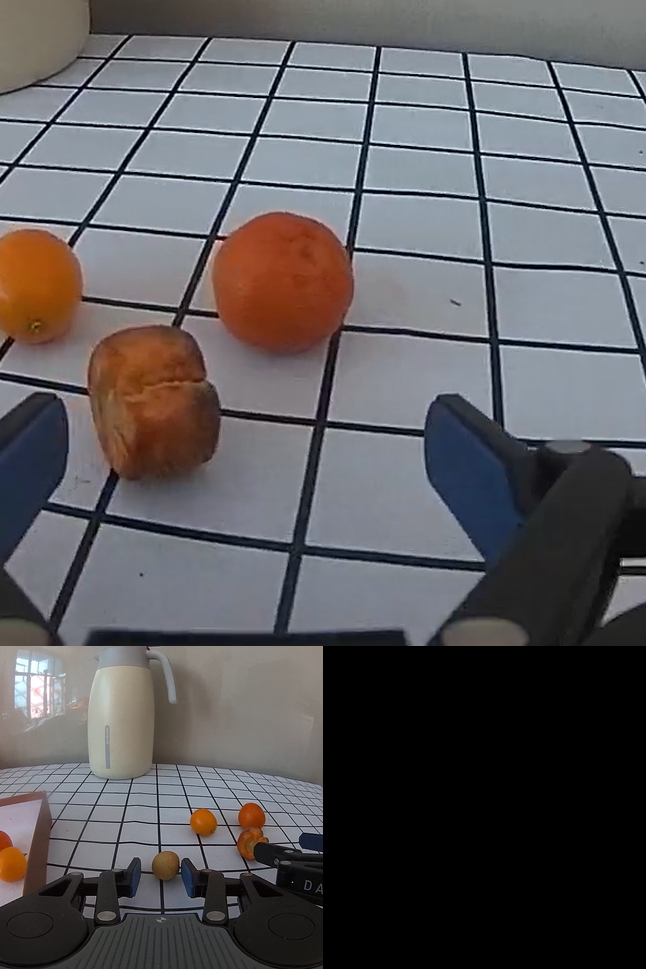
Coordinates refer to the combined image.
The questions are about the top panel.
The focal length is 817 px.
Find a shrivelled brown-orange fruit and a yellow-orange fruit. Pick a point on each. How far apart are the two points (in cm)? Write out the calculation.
Shrivelled brown-orange fruit: at (152, 404), depth: about 17.8 cm
Yellow-orange fruit: at (29, 287), depth: about 22.6 cm
Gap in the image plane: about 4.7 cm
Depth gap = 22.6 - 17.8 = 4.8 cm
Total distance = sqrt(gap in the image plane^2 + depth gap^2) = sqrt(4.7^2 + 4.8^2) = 6.7 cm
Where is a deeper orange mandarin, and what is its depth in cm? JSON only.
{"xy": [282, 281], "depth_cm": 21.6}
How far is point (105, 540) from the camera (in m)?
0.178
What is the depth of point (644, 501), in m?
0.080
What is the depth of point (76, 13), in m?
0.411
